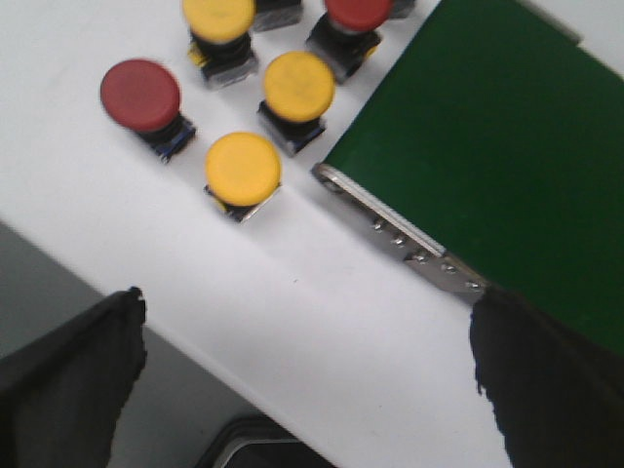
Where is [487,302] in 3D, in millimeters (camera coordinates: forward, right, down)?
(105, 38, 20)

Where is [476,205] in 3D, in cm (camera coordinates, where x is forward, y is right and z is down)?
(25.6, 8.7, -0.4)

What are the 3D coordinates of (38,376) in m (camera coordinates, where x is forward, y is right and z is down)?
(0.066, -0.038, 0.023)

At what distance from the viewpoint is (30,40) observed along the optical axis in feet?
1.014

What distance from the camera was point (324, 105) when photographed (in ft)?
0.820

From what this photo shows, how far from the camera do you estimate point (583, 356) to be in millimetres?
75

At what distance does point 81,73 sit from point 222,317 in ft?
0.592

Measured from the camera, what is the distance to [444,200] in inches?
9.98

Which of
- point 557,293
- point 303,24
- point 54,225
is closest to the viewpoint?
point 557,293

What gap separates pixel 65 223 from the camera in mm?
294

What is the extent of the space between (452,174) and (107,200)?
20.8cm

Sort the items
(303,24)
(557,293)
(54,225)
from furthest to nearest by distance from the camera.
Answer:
(303,24)
(54,225)
(557,293)

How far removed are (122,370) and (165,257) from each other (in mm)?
213

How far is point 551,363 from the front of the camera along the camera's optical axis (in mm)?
80

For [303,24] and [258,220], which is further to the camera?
[303,24]

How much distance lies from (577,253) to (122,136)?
0.277 meters

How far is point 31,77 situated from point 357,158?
0.216 meters

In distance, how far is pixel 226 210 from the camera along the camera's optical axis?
0.264 meters

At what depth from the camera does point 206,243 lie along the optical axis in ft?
0.996

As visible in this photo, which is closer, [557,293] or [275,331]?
[557,293]

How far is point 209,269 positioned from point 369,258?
4.07 inches

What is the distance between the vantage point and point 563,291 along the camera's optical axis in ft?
0.837
